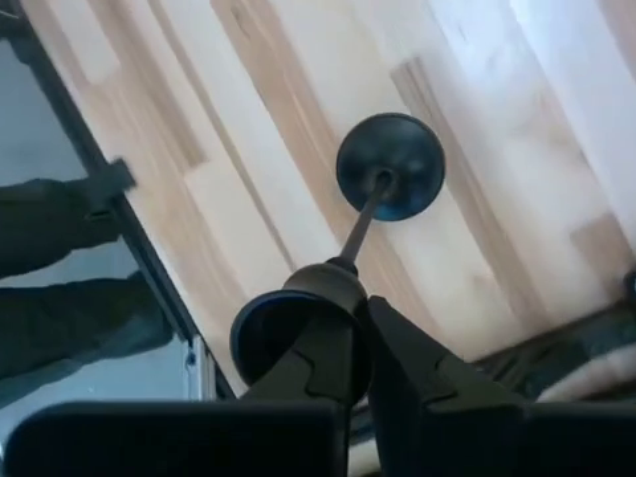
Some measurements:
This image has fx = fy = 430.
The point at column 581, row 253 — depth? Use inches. 11.3 in
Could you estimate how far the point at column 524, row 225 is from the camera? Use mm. 291 mm
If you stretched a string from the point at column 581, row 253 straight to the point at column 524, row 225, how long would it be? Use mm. 41 mm
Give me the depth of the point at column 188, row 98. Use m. 0.330 m
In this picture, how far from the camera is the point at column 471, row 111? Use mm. 288 mm
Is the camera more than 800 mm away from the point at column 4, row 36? no
